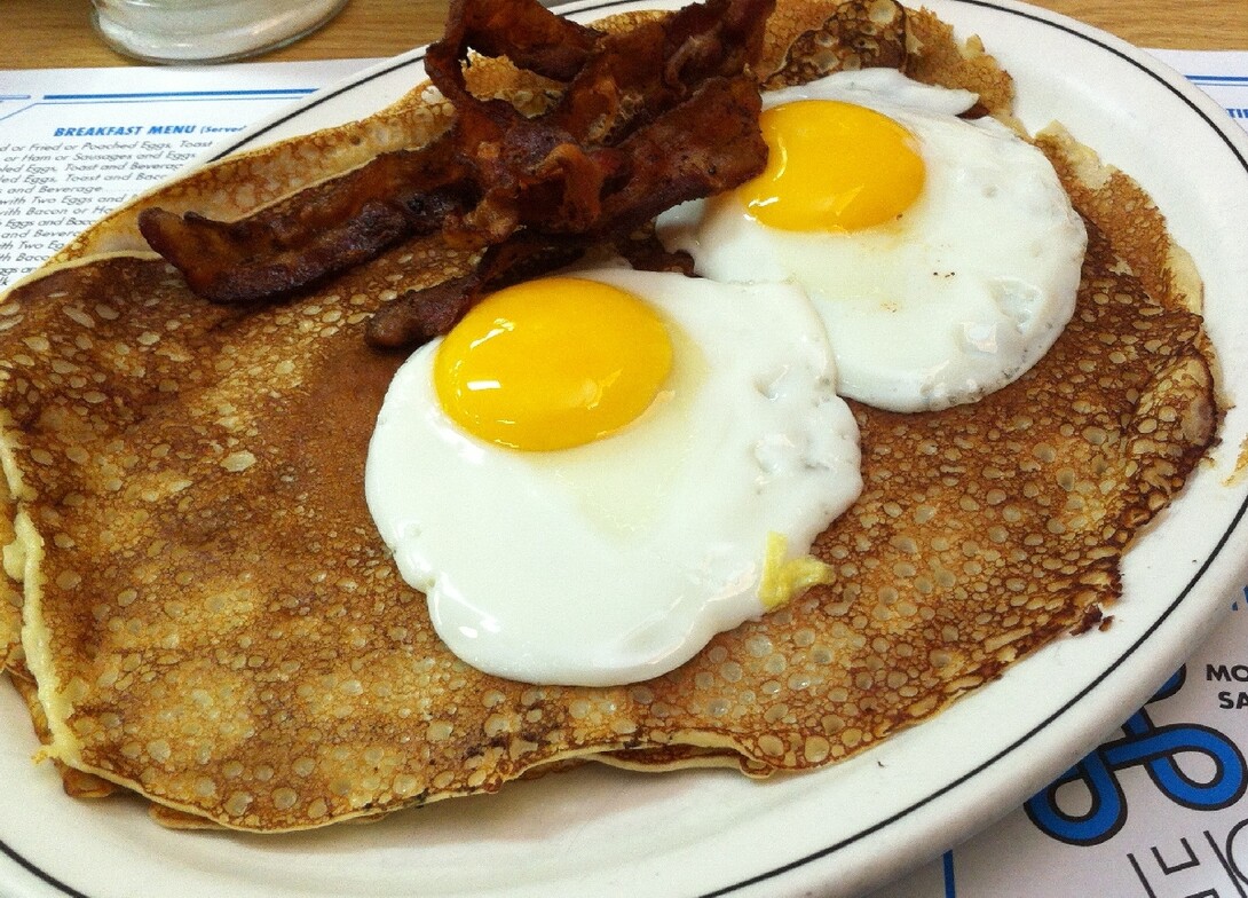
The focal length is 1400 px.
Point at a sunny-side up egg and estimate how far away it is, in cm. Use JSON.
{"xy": [611, 471], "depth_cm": 25.3}
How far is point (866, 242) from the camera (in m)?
0.281
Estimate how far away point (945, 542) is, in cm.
25.2
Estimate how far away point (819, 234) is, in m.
0.283
